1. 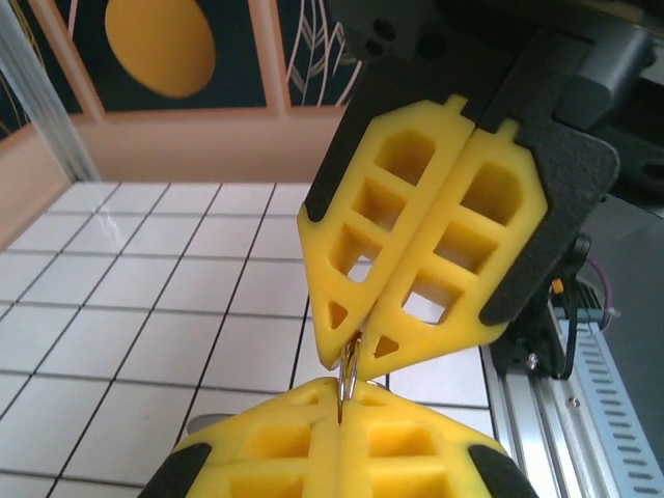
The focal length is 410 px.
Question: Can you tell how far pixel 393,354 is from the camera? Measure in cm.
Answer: ~9.0 cm

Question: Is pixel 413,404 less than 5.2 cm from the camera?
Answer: Nope

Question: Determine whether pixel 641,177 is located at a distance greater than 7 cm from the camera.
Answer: Yep

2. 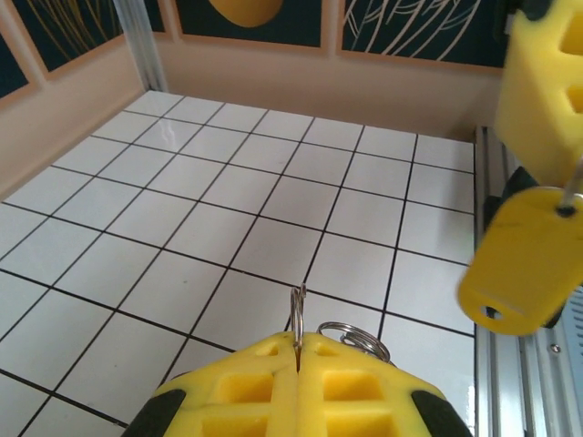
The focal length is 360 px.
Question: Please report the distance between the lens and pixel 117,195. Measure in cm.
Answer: ~57.1 cm

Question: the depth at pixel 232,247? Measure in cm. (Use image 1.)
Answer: ~60.5 cm

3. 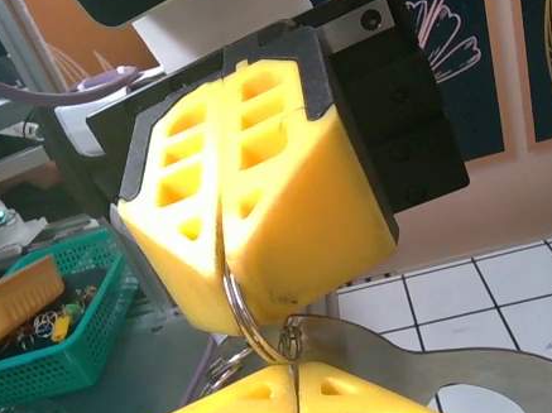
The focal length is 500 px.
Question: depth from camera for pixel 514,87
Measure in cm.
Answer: ~66.4 cm

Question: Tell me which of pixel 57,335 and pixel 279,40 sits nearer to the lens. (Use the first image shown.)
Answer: Pixel 57,335

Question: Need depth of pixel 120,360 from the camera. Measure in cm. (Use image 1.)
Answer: ~46.9 cm

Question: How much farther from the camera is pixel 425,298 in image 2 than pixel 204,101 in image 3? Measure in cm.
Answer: 30.2 cm

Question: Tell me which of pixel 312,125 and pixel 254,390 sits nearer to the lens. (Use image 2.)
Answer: Pixel 254,390

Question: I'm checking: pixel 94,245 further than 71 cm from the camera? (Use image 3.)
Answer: Yep

